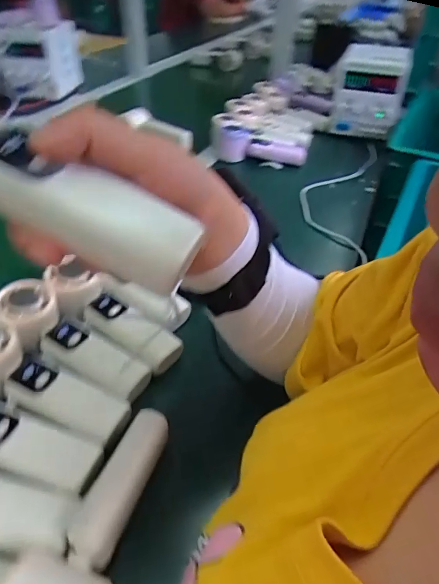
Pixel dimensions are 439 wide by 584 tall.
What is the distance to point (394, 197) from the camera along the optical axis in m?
0.813

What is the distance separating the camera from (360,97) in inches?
33.04

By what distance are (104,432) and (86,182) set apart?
228 mm

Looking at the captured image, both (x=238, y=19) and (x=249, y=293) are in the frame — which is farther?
(x=238, y=19)

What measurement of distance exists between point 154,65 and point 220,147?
705 mm

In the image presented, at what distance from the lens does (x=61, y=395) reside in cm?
35.7

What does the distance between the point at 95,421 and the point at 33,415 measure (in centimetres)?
4.8

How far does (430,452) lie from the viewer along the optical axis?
0.626ft

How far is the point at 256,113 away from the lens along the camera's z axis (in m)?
0.890

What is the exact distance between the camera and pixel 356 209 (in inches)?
27.97

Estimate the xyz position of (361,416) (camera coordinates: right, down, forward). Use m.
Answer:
(0.076, 0.067, 0.231)

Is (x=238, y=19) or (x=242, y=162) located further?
(x=238, y=19)

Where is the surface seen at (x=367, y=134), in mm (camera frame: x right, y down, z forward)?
(294, -313, 851)

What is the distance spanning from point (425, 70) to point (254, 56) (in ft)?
2.422

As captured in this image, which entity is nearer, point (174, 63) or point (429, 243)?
point (429, 243)

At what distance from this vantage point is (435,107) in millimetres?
998

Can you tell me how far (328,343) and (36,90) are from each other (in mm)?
1037

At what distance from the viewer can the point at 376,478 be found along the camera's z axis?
0.203 m

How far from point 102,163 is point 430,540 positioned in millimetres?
208

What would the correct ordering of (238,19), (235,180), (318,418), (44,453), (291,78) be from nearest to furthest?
1. (318,418)
2. (44,453)
3. (235,180)
4. (291,78)
5. (238,19)

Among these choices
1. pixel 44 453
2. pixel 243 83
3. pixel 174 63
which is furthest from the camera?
pixel 243 83

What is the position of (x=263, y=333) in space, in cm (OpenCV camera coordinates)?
(3.2, 3.0, 31.1)

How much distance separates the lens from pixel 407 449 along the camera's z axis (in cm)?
19.9
